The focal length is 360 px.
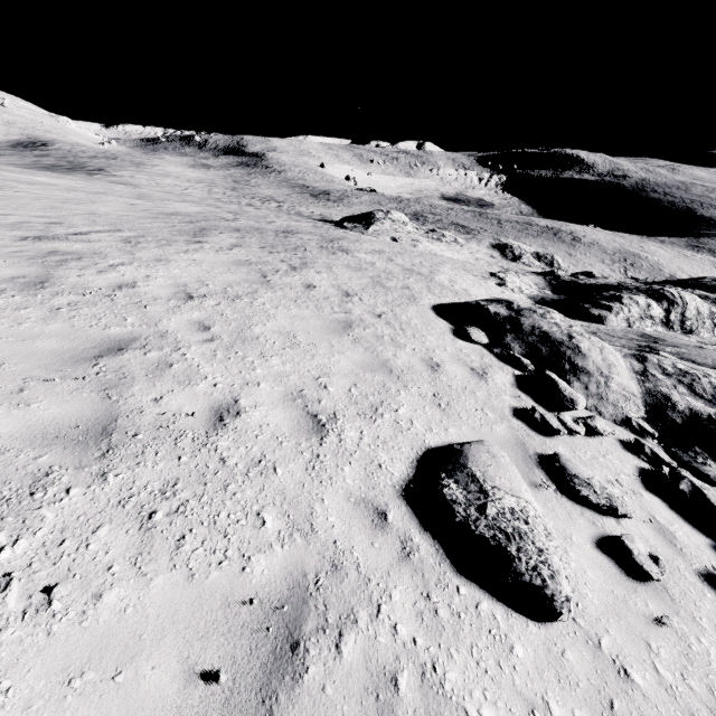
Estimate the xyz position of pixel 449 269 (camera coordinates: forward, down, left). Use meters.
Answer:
(20.55, -5.10, -5.23)

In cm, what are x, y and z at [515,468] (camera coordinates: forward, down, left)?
(455, 140, -200)

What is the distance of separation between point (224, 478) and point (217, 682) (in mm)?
1557

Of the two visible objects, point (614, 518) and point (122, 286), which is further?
point (122, 286)

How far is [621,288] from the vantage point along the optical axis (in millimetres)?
20969

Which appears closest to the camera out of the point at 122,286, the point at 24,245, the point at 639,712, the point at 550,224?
the point at 639,712

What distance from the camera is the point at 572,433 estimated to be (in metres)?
6.52

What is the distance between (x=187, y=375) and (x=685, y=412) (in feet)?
33.8

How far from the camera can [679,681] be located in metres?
3.09

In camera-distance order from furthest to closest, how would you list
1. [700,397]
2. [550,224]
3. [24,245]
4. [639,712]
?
[550,224] > [700,397] > [24,245] > [639,712]

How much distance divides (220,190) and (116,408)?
59.0 m

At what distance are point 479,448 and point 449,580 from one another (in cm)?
181

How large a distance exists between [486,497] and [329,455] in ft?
5.77

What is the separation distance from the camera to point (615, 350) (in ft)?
31.6

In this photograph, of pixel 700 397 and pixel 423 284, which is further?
pixel 423 284

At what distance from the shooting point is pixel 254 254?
36.8ft

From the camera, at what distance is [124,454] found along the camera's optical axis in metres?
3.32

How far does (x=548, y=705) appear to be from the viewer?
8.54ft

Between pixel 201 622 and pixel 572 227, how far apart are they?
66.1 metres

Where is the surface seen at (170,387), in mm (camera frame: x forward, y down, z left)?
(4336, 359, 2270)

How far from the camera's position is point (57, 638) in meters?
2.13

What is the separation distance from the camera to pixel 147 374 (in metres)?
4.45

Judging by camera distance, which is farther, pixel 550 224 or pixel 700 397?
pixel 550 224
